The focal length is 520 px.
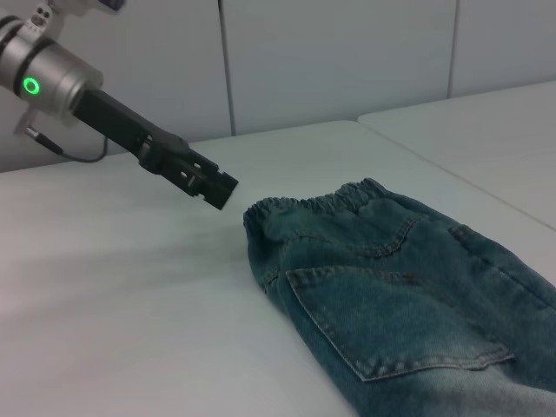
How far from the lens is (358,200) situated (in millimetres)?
516

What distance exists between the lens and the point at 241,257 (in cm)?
49.7

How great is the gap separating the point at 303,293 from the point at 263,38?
1.612ft

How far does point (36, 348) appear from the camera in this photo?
1.300 feet

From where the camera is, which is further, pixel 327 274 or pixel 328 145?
pixel 328 145

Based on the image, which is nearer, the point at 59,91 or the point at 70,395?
the point at 70,395

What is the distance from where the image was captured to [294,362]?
36.9 cm

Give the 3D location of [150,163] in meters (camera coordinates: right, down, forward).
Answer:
(-0.112, -0.039, 0.444)

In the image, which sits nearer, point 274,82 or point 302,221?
point 302,221

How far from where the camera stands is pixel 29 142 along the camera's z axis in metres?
0.748

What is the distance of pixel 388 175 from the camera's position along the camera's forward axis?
0.653 metres

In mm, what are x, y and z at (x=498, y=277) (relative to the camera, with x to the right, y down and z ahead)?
(163, 52, 404)

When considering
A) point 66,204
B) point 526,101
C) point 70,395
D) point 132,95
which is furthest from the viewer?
point 526,101

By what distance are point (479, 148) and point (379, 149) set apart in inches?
5.26

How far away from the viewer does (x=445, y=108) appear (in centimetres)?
88.9

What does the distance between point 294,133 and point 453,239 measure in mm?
421

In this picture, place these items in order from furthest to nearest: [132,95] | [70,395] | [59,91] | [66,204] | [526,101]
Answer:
[526,101], [132,95], [66,204], [59,91], [70,395]

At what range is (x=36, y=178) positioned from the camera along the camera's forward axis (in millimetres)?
698

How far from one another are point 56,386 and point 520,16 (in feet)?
2.964

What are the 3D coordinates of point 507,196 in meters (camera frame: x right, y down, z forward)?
(0.246, -0.014, 0.583)

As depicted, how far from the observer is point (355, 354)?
34.8 centimetres

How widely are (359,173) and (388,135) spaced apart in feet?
0.496

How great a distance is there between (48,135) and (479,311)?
0.623 meters
